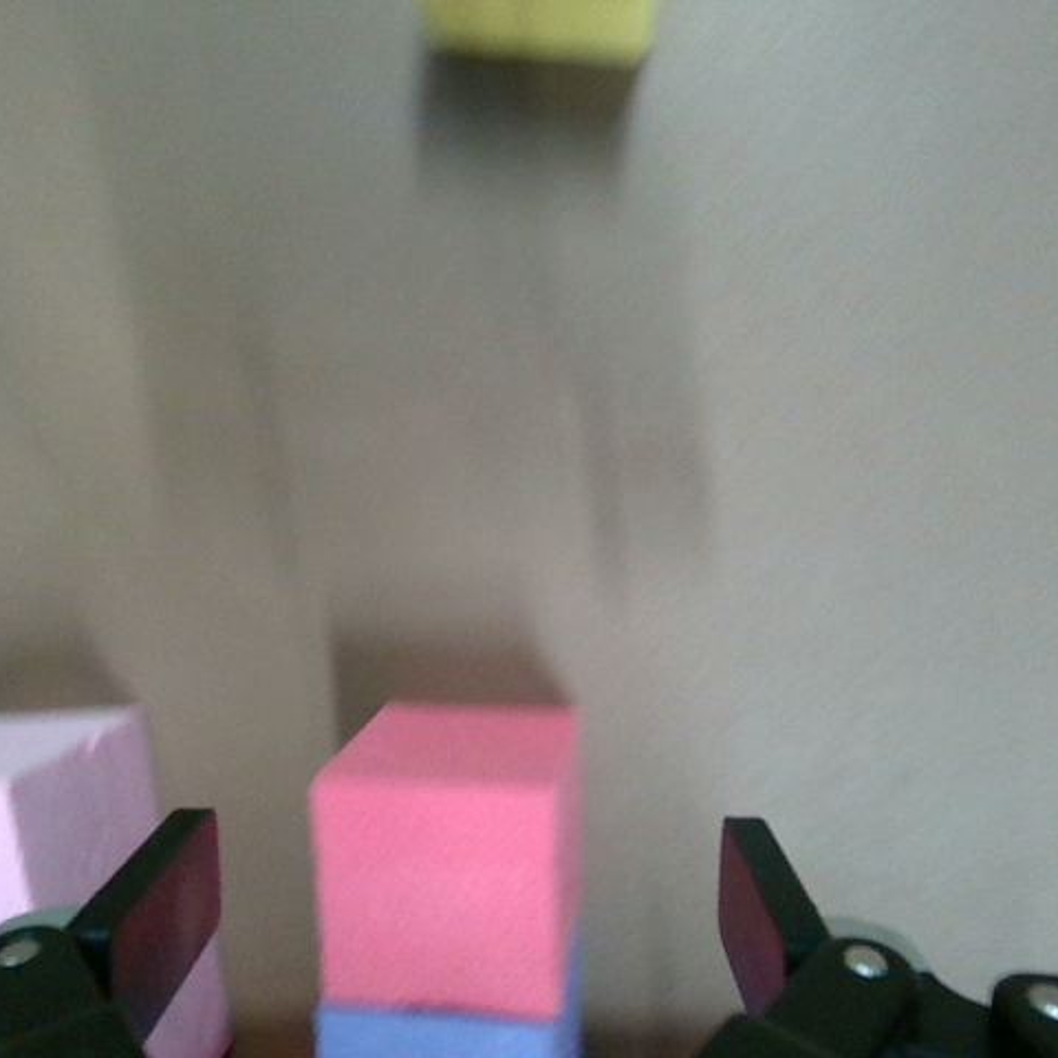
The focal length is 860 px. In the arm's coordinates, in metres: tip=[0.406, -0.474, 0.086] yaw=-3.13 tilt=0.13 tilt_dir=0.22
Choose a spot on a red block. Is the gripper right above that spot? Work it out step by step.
Red block: at (448, 849)
Where the gripper would land: (490, 813)
Error right in the picture: about -0.009 m
Error up in the picture: about -0.008 m
Picture right, in the arm's axes = (cos(yaw), sin(yaw)) = (cos(-3.13), sin(-3.13)) = (-1.000, -0.012)
Picture up, in the arm's axes = (-sin(yaw), cos(yaw)) = (0.012, -1.000)
Move = error right * picture right + error up * picture up = -0.009 * (-1.000, -0.012) + (-0.008) * (0.012, -1.000) = (0.009, 0.008) m
New position = tip + move = (0.406, -0.474) + (0.009, 0.008) = (0.415, -0.466) m
Length of the move = sqrt(0.009^2 + 0.008^2) = 0.012 m
Lined up (within 0.02 m)? 0.012 < 0.02, so yes
